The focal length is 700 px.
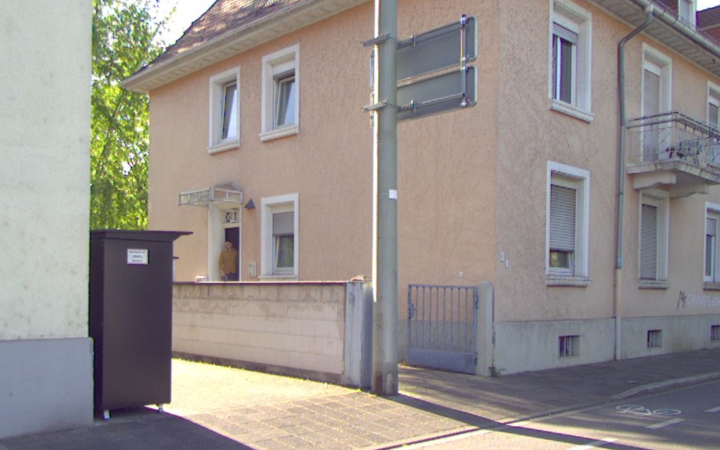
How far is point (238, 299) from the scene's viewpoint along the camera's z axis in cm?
1186

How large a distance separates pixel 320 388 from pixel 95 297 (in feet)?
11.4

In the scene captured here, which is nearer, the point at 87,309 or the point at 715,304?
the point at 87,309

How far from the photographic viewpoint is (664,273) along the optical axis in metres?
18.2

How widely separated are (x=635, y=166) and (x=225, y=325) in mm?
9898

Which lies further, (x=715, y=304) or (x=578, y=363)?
(x=715, y=304)

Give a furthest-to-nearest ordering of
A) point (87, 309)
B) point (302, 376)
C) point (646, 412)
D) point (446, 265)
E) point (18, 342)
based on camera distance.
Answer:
point (446, 265) > point (302, 376) > point (646, 412) > point (87, 309) > point (18, 342)

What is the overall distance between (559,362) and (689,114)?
5999 mm

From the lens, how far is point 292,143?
1628 centimetres

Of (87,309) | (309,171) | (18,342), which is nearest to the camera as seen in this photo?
(18,342)

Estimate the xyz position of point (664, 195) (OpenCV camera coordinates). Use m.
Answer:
(7.28, -0.64, 18.32)

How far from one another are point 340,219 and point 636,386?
21.2 feet

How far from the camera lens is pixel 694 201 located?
63.4ft

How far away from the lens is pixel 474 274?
1288 cm

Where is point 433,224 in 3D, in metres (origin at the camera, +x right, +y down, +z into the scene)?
(1.34, 0.01, 13.51)

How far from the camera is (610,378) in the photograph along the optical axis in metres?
12.3

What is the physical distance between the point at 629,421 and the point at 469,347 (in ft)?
13.5

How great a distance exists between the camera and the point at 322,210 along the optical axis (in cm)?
1546

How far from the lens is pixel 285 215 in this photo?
54.6 feet

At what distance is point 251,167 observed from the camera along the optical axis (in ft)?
56.7

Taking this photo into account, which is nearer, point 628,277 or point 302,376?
point 302,376

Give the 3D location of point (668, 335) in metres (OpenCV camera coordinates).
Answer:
(7.30, 2.59, 17.80)

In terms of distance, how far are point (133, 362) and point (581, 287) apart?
398 inches
